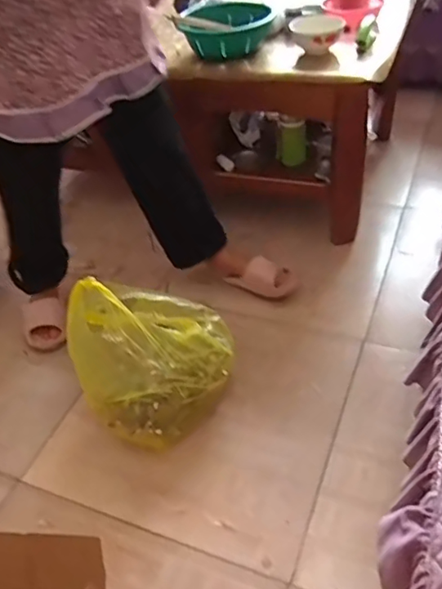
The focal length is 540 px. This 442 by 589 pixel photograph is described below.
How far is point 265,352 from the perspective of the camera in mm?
1332

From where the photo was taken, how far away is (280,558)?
973mm

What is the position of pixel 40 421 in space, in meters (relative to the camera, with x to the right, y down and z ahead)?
(-0.412, 0.291, 1.237)

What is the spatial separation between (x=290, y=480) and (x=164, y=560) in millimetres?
280

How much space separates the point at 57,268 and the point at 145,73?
551 mm

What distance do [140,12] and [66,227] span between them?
3.025ft

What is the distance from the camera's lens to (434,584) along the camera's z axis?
54.3 centimetres

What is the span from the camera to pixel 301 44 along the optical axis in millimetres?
1374

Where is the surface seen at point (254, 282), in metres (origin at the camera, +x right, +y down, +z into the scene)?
(0.091, -0.033, 1.457)

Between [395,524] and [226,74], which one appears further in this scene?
[226,74]

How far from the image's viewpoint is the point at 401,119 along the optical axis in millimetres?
1905

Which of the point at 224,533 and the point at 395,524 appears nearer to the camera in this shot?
the point at 395,524

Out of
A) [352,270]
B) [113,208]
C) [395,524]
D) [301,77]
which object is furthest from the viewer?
[113,208]

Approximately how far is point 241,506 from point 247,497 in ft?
0.07

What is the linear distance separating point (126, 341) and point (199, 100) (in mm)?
852

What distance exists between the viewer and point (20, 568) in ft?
2.76

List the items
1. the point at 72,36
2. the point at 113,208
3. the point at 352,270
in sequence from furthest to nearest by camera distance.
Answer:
1. the point at 113,208
2. the point at 352,270
3. the point at 72,36

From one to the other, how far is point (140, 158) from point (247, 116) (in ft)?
1.54

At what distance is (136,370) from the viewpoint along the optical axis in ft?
3.64

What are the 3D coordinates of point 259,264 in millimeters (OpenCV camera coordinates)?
(104, -82, 1459)

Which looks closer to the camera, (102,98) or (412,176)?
(102,98)

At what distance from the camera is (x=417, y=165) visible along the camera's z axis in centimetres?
184.6

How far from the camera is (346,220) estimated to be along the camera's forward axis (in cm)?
156.7
